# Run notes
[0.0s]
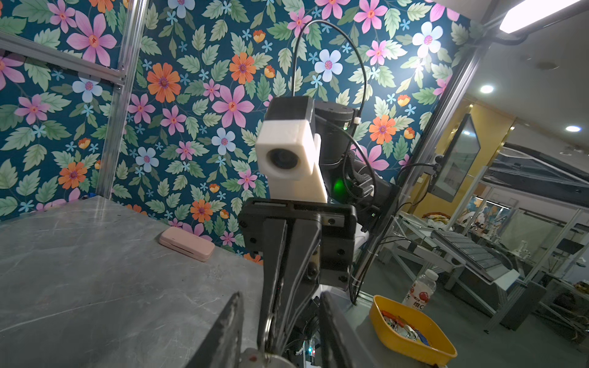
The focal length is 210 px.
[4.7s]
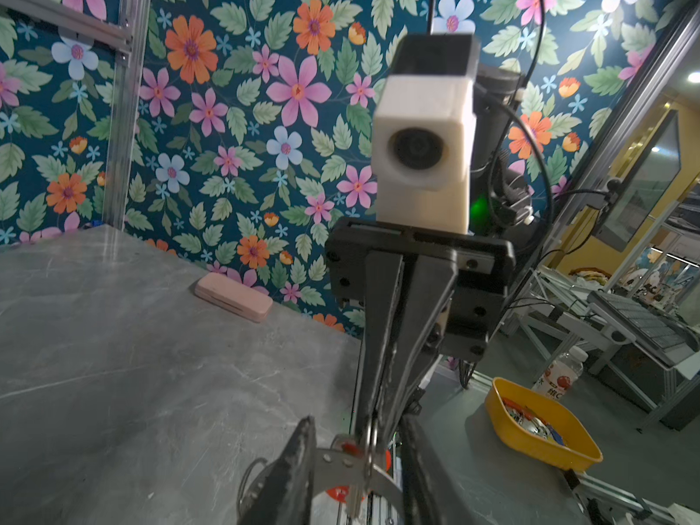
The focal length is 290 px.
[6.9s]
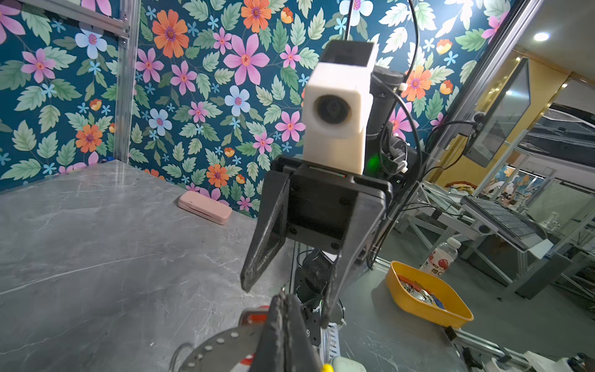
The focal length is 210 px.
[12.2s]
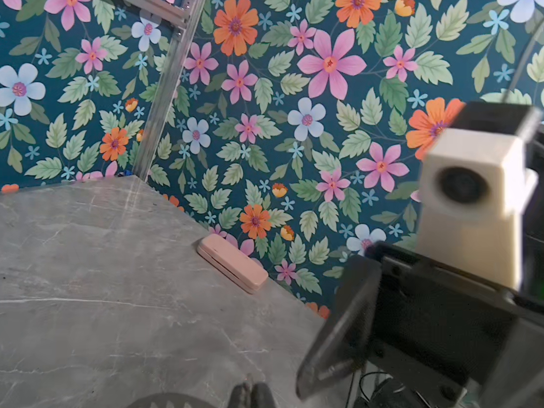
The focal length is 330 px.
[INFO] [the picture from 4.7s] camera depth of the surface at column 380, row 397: 116 mm.
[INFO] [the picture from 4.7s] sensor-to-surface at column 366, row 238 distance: 164 mm.
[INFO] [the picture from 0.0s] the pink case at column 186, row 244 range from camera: 652 mm.
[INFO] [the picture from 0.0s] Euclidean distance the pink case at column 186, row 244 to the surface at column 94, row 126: 473 mm.
